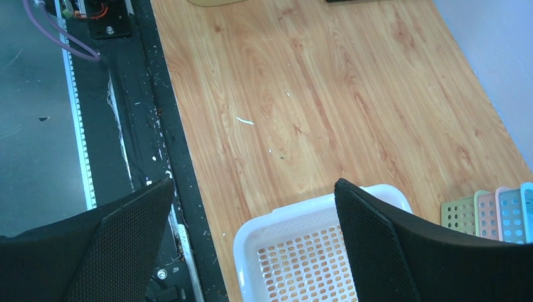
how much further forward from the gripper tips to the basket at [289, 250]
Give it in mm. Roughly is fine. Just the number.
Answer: 78
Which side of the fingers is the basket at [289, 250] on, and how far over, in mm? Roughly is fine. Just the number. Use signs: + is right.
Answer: +47
